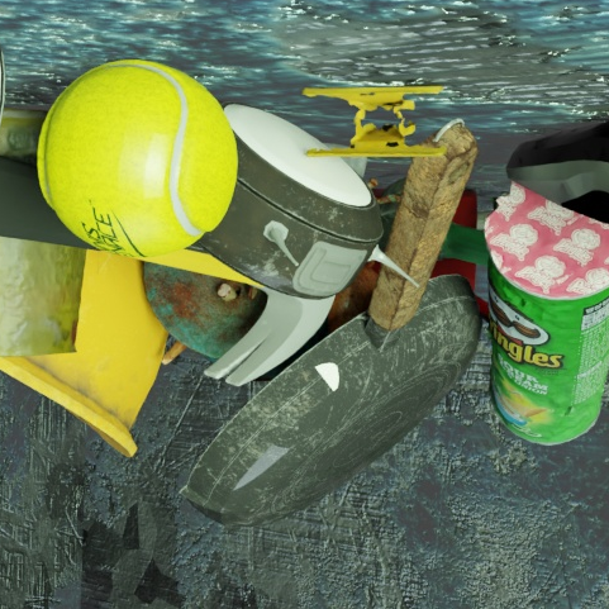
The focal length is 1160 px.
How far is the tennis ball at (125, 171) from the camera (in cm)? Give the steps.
Edges: (36, 158), (239, 159)
Real span ≈ 6.8 cm
Span in the image = √((239 - 36)² + (159 - 158)²) = 203 px
Depth = focal length · real span / span in the image = 1160 · 6.8 / 203 = 38.9 cm
